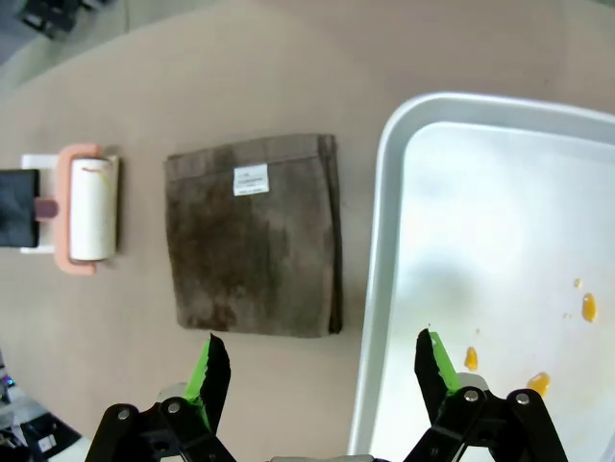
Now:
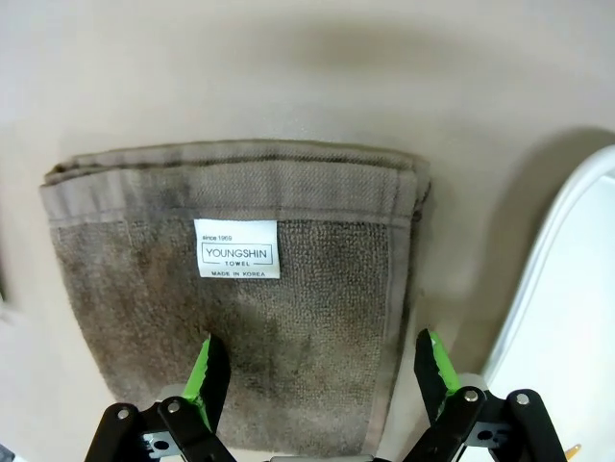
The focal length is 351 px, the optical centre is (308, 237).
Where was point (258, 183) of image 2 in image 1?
[259, 149]
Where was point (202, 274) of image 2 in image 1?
[235, 194]
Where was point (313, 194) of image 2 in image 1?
[281, 150]
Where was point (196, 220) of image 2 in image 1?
[235, 169]
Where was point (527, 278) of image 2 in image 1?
[379, 168]
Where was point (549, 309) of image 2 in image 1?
[433, 210]
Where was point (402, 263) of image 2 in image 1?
[323, 178]
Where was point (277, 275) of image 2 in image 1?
[267, 189]
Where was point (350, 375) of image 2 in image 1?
[309, 257]
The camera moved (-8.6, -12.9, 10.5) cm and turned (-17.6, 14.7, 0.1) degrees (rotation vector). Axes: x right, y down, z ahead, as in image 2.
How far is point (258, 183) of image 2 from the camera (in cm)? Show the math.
In image 1: (259, 149)
Lens distortion: small
Without the rotation = (259, 149) rotated by (17.6, -14.7, -0.1) degrees = (145, 7)
Shift in y = 7 - 183 = -176 px
Pixels from centre = 7 - 237 = -230 px
Depth = (focal length × move down - pixels from centre × move ahead) / shift = (351 × (-12.9) - (-230) × 10.5) / (-176) = (-4527.9 - (-2415)) / (-176) = -2112.9 / (-176) = 12.0 cm
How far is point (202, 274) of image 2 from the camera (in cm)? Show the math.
In image 1: (235, 194)
Lens distortion: small
Without the rotation = (235, 194) rotated by (17.6, -14.7, -0.1) degrees = (120, 65)
Shift in y = 65 - 274 = -209 px
Pixels from centre = 65 - 237 = -172 px
Depth = (focal length × move down - pixels from centre × move ahead) / shift = (351 × (-12.9) - (-172) × 10.5) / (-209) = (-4527.9 - (-1806)) / (-209) = -2721.9 / (-209) = 13.0 cm
